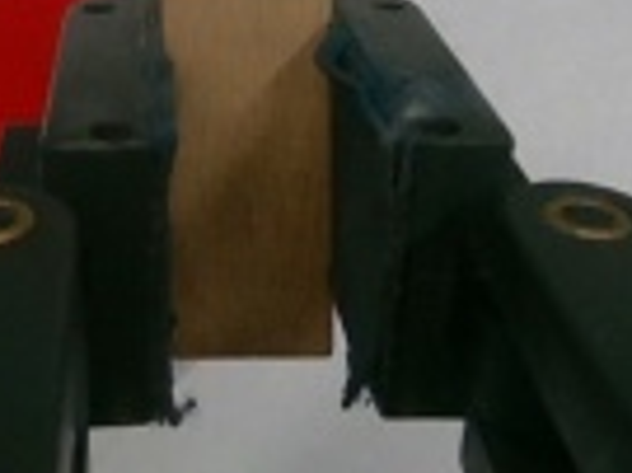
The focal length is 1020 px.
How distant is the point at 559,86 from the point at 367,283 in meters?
0.120

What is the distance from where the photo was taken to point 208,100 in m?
0.100

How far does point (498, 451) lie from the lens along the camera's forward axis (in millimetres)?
85

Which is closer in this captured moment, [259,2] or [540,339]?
[540,339]

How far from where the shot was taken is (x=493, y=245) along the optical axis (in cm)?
8.3

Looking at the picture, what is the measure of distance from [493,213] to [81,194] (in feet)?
0.108

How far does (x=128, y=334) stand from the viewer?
84mm

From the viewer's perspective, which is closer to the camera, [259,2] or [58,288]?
[58,288]

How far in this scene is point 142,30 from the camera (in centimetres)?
9.8

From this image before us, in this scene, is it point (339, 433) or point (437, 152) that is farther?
point (339, 433)

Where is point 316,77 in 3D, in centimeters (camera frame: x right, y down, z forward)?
(0.0, -1.6, 10.1)

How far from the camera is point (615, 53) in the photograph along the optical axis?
20.3cm

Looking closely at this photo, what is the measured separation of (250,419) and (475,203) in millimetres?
106

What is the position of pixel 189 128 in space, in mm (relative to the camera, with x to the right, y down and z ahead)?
(-13, -11, 100)

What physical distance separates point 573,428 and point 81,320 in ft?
0.114

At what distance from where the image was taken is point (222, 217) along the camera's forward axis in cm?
10.3

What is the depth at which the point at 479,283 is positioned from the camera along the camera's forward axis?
0.086m
